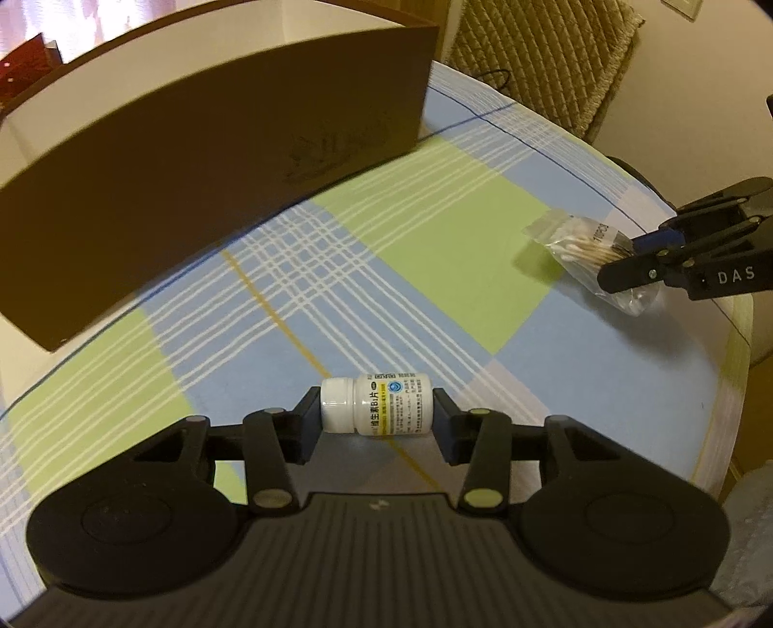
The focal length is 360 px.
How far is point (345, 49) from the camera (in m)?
0.171
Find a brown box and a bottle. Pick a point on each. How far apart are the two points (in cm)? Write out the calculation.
Brown box: at (159, 145), depth ≈ 14.4 cm
Bottle: at (379, 404), depth ≈ 14.2 cm
Offset across the image ≈ 16.5 cm
Depth offset = 14.4 - 14.2 = 0.2 cm
Distance = √(offset across the image² + depth offset²) = √(16.5² + 0.2²) = 16.5 cm
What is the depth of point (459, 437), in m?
0.103
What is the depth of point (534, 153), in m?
0.311
